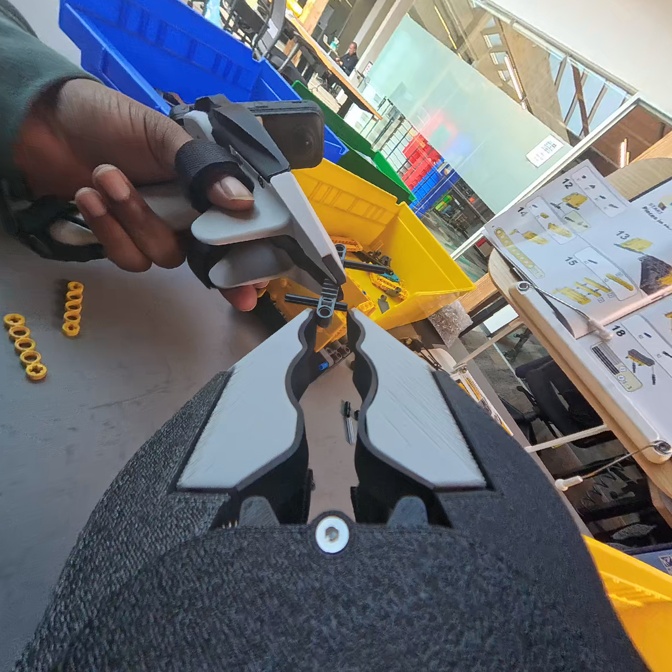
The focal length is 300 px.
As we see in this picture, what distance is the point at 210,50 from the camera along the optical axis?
430mm

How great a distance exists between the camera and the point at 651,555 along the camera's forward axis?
40.4 cm

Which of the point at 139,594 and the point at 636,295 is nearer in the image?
the point at 139,594

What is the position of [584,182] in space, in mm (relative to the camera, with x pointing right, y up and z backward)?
(291, 180, -353)

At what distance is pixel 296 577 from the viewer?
0.150 ft

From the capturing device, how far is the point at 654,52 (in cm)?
282.1

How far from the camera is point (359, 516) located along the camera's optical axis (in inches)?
8.76

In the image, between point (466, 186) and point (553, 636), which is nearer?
point (553, 636)

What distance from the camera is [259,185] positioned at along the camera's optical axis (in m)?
0.164

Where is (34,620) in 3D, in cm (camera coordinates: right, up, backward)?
(-11.1, -10.5, -10.9)

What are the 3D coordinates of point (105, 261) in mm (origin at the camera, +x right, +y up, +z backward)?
(-167, 54, -218)

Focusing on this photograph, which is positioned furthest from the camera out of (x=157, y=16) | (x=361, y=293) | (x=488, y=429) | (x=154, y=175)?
(x=157, y=16)

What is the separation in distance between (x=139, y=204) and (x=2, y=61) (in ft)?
0.286

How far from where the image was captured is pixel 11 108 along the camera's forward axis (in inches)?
5.92

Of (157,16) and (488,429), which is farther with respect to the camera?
(157,16)

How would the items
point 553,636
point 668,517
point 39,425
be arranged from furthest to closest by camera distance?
point 668,517
point 39,425
point 553,636

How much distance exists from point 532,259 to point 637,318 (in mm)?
116

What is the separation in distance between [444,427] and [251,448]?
4.8 centimetres

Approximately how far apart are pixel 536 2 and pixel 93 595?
5691 mm

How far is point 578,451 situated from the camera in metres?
2.584

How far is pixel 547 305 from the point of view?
329 millimetres

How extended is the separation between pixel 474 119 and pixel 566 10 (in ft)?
3.882

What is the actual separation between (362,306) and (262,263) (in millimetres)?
97
